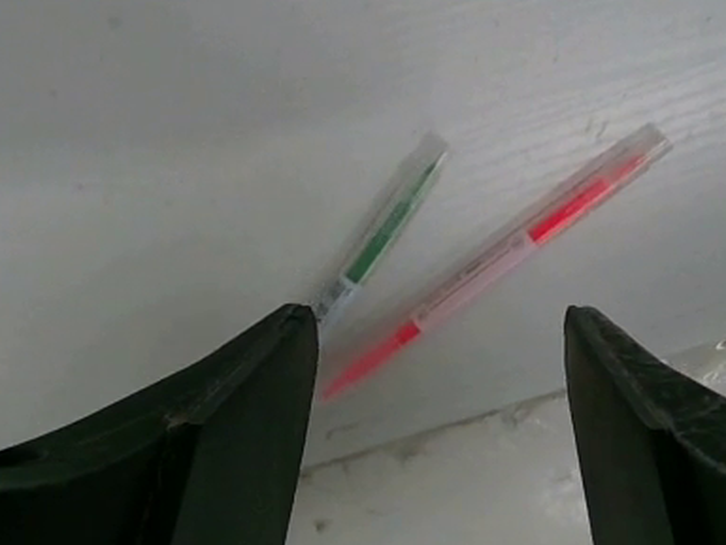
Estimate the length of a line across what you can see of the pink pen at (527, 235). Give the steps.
Actual size ≈ 14.7 cm
Endpoints: (321, 396), (660, 132)
Apparent size = √((660 − 321)² + (396 − 132)²) = 430 px
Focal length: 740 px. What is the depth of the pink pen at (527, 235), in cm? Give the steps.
Distance = focal length × actual size / apparent size = 740 × 14.7 / 430 = 25.3 cm
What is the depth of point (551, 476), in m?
0.29
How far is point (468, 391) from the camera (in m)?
0.27
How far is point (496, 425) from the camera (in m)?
0.28
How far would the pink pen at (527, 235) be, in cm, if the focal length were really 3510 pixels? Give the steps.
Distance = focal length × actual size / apparent size = 3510 × 14.7 / 430 = 120.0 cm
